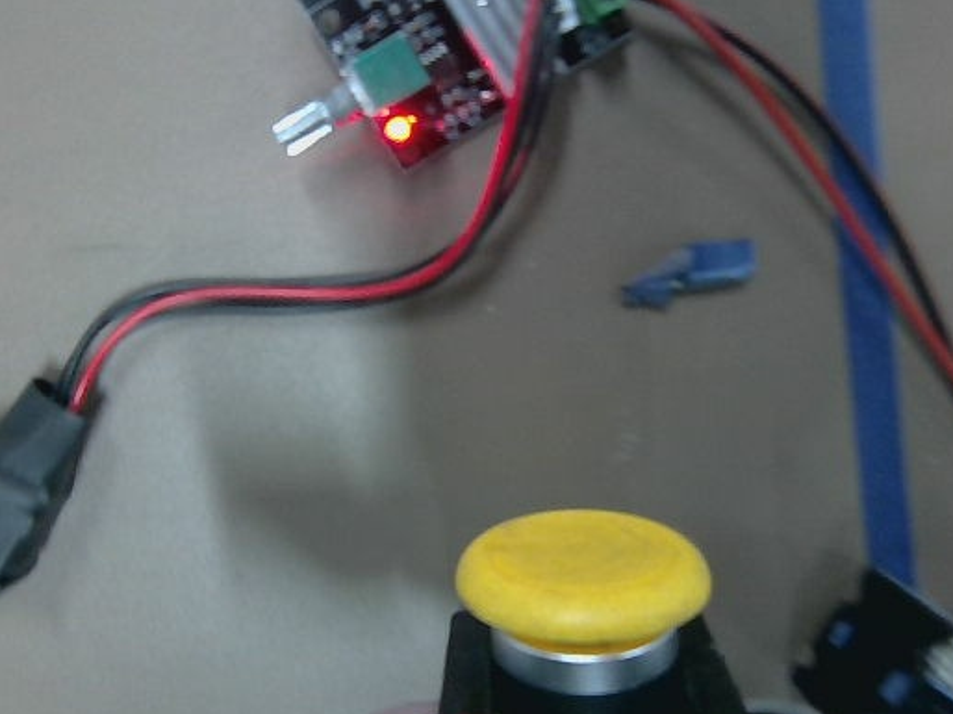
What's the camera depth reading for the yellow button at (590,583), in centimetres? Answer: Its depth is about 12.1 centimeters.
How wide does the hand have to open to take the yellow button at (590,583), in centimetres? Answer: Looks like 3.8 centimeters.
